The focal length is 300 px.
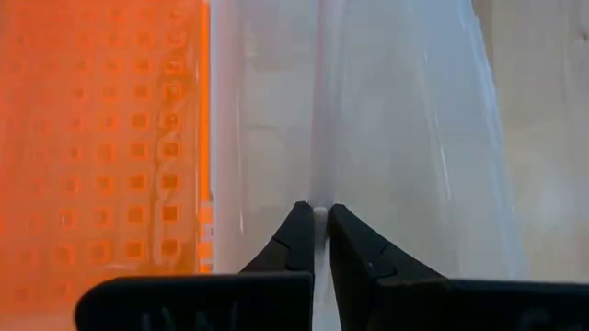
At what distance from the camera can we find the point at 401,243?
160mm

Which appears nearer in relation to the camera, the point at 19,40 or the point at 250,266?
the point at 250,266

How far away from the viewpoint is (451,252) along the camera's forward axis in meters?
0.161

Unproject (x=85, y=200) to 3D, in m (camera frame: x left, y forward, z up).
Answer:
(0.109, 0.152, -0.017)

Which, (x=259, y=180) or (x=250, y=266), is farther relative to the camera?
(x=259, y=180)

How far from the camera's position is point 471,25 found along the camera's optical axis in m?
0.193

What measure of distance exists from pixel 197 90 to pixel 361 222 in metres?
0.124

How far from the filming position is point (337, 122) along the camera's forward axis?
0.564 feet

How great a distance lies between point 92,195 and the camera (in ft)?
0.500

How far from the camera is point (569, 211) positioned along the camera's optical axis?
0.562 ft

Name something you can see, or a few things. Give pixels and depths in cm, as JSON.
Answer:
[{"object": "case floor", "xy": [396, 138], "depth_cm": 17.3}, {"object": "orange lid", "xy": [101, 138], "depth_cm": 15.9}]

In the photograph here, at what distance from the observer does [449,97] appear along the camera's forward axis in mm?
181

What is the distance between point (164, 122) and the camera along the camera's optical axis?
0.533 ft

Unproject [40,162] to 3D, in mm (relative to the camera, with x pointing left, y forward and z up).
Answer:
(134, 154, 3)

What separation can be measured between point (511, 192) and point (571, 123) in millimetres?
64

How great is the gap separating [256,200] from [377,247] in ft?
0.312

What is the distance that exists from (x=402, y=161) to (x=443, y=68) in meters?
0.068

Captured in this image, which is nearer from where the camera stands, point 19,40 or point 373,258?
point 373,258
